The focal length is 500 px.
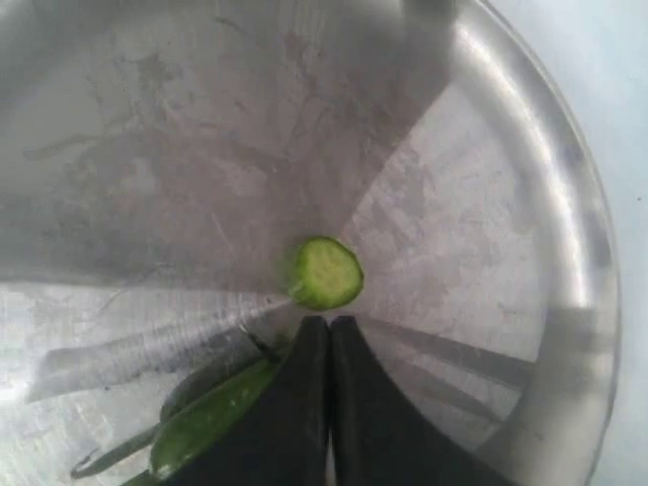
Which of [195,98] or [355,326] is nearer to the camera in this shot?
[355,326]

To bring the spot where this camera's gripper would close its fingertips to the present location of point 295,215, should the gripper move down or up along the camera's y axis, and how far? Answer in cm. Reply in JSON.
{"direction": "up", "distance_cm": 3.4}

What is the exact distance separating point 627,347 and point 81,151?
226mm

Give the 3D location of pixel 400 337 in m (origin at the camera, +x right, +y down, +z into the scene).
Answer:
(0.028, 0.042, 0.179)

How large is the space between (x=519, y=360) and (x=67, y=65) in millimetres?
188

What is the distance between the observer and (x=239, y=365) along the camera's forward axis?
0.156 m

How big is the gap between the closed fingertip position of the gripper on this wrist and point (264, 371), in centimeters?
3.7

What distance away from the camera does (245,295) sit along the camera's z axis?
0.524ft

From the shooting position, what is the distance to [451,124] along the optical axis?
197 millimetres

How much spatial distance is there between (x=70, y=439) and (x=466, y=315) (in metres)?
0.136

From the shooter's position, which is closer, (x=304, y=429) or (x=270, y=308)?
(x=304, y=429)

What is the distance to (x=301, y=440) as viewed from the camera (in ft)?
0.226

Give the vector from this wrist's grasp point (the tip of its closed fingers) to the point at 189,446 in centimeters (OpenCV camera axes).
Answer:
(-3.7, 2.9, 1.6)

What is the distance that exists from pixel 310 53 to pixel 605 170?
0.143 metres

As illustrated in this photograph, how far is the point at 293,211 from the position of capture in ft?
0.553

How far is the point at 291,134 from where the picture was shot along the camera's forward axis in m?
0.172

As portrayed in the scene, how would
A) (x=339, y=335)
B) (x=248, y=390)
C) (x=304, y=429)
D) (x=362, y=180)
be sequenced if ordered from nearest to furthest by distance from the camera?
(x=304, y=429)
(x=339, y=335)
(x=248, y=390)
(x=362, y=180)

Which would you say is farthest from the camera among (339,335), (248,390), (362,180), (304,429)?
(362,180)

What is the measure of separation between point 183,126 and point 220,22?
0.124 ft

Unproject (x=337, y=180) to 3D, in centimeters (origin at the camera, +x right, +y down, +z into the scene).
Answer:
(0.5, -1.4, 17.6)

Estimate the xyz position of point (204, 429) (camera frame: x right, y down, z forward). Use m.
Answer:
(-0.032, 0.057, 0.136)

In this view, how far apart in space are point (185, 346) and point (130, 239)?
0.037 metres

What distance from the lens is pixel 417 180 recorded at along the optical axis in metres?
0.188

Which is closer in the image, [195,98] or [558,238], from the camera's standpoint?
[195,98]

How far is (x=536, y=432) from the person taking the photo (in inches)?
7.55

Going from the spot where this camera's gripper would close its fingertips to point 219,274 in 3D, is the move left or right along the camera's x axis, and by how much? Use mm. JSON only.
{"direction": "left", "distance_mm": 34}

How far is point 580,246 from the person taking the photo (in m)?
0.210
